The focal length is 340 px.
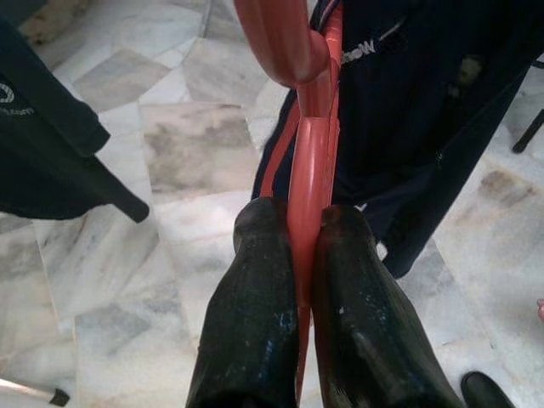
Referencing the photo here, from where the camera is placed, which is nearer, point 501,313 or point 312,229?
point 312,229

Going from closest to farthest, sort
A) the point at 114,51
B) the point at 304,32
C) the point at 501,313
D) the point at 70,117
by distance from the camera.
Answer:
the point at 304,32, the point at 70,117, the point at 501,313, the point at 114,51

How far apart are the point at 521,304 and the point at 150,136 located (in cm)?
97.9

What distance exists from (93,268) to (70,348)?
18.0cm

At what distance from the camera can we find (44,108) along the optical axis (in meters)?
0.42

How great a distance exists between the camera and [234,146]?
3.022 ft

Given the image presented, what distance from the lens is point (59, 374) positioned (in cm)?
74.3

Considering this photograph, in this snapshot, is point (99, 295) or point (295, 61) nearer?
point (295, 61)

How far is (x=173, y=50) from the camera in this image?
111.0 centimetres

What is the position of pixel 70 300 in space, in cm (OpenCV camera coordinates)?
(-47.3, 22.5, 80.3)

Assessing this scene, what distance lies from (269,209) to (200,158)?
861 millimetres

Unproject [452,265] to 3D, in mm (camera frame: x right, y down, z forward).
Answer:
(398, 133, 745)

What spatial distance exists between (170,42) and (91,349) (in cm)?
93.6

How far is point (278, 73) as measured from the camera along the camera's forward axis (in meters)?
0.07

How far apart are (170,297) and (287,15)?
0.79 meters

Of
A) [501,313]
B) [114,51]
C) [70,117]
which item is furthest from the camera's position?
[114,51]

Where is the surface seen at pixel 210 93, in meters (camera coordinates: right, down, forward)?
(-0.179, -0.331, 1.013)

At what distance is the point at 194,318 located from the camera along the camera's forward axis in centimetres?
75.4

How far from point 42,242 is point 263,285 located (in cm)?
99.6

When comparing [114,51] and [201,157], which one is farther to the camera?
[114,51]

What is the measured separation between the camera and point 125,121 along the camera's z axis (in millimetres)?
1002

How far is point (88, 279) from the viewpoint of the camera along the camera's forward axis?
81.8 centimetres

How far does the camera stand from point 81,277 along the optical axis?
822 millimetres
